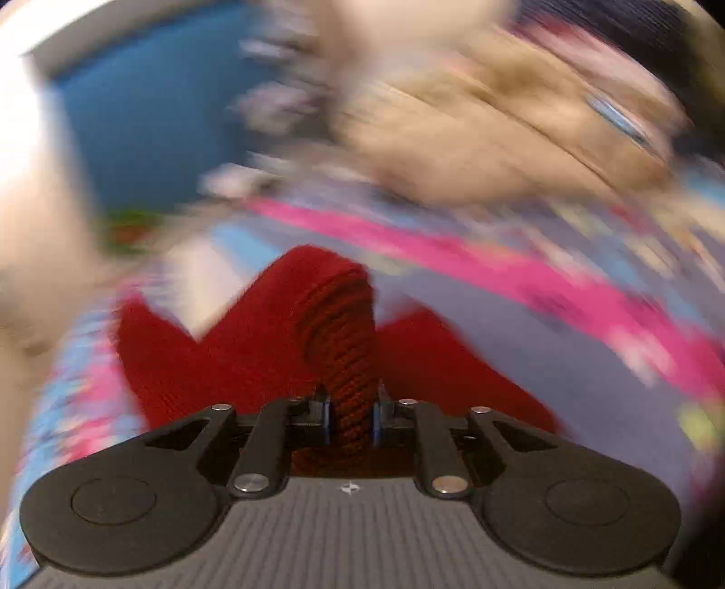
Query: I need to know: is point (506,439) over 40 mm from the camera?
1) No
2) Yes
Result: 2)
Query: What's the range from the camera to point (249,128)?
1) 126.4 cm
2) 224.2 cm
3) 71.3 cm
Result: 2)
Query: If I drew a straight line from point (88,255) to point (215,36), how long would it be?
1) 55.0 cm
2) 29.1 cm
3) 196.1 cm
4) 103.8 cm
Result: 3)
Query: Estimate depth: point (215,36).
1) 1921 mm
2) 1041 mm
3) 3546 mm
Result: 1)
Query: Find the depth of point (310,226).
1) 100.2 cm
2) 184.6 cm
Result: 1)
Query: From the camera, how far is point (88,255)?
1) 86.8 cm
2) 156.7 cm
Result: 2)
